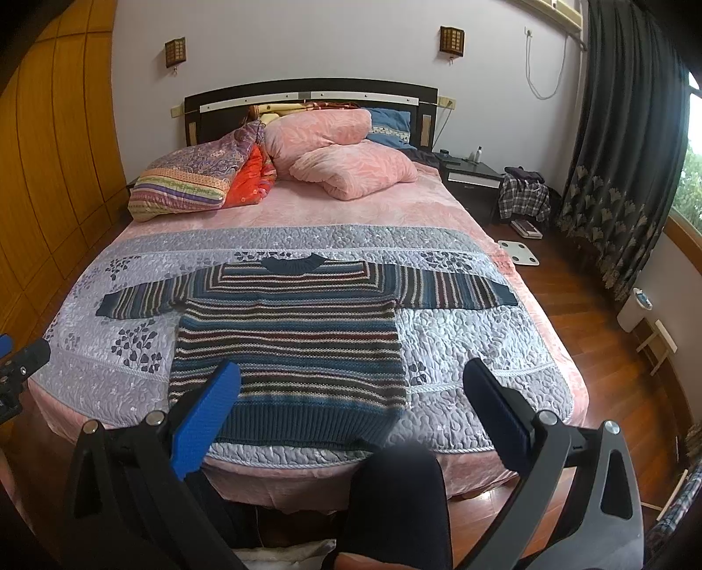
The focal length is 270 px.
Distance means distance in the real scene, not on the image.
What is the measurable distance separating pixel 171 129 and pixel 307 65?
4.075 ft

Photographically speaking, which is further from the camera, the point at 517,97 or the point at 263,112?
the point at 517,97

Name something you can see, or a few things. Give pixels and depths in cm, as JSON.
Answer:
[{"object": "white scale", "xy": [518, 253], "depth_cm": 162.1}, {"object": "striped knit sweater", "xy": [289, 337], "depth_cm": 59.2}, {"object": "grey quilted bedspread", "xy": [474, 346], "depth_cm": 59.4}, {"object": "nightstand", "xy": [474, 179], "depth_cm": 171.0}]

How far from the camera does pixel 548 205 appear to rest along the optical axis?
1.859 meters

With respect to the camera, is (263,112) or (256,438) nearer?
(256,438)

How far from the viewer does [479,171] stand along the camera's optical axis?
1743 mm

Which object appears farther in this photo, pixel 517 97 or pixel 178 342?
pixel 517 97

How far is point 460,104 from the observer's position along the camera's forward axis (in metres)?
1.635

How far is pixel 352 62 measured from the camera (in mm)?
1451

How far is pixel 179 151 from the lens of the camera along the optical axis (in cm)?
103.8

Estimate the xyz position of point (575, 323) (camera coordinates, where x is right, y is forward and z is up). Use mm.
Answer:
(1239, 1135, -187)

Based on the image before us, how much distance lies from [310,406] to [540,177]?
95.87 inches

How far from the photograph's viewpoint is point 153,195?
0.906 meters

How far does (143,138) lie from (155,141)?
0.167 m

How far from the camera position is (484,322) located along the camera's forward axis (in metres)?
0.650

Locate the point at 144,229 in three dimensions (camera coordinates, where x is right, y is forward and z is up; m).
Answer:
(-0.966, 0.959, 0.279)

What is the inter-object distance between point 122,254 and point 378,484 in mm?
1195

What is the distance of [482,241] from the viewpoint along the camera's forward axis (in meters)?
0.970
